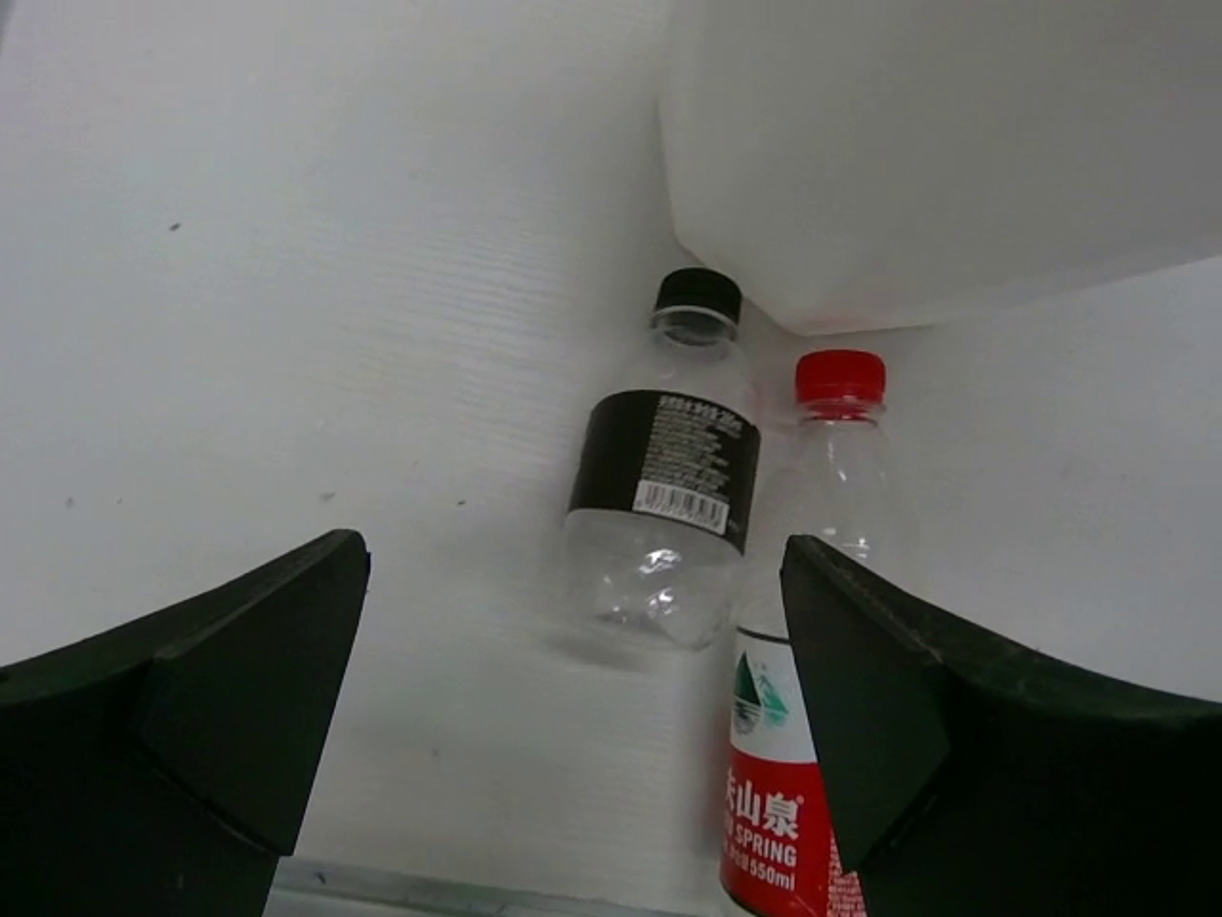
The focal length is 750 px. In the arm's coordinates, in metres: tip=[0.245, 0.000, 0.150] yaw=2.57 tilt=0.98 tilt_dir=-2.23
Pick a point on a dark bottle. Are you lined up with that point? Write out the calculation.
Dark bottle: pixel (661, 505)
Going straight down, the gripper lands at: (539, 542)
Offset right in the picture ≈ 0.034 m
Offset up in the picture ≈ 0.012 m
Picture right, in the arm's axes = (cos(yaw), sin(yaw)) = (cos(2.57), sin(2.57)) = (-0.841, 0.541)
Picture up, in the arm's axes = (-sin(yaw), cos(yaw)) = (-0.541, -0.841)
Move = offset right × picture right + offset up × picture up = 0.034 × (-0.841, 0.541) + 0.012 × (-0.541, -0.841) = (-0.035, 0.008) m
New position = tip + move = (0.245, 0.000) + (-0.035, 0.008) = (0.210, 0.008) m
Length of the move = √((-0.035)² + 0.008²) = 0.036 m
Lined up (within 0.02 m)? 0.036 ≥ 0.02, so no
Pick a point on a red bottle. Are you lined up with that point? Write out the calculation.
Red bottle: pixel (770, 742)
Going straight down, the gripper lands at: (539, 542)
Offset right in the picture ≈ 0.073 m
Offset up in the picture ≈ -0.064 m
Picture right, in the arm's axes = (cos(yaw), sin(yaw)) = (cos(2.57), sin(2.57)) = (-0.841, 0.541)
Picture up, in the arm's axes = (-sin(yaw), cos(yaw)) = (-0.541, -0.841)
Move = offset right × picture right + offset up × picture up = 0.073 × (-0.841, 0.541) + (-0.064) × (-0.541, -0.841) = (-0.027, 0.093) m
New position = tip + move = (0.245, 0.000) + (-0.027, 0.093) = (0.218, 0.093) m
Length of the move = √((-0.027)² + 0.093²) = 0.097 m
Lined up (within 0.02 m)? 0.097 ≥ 0.02, so no
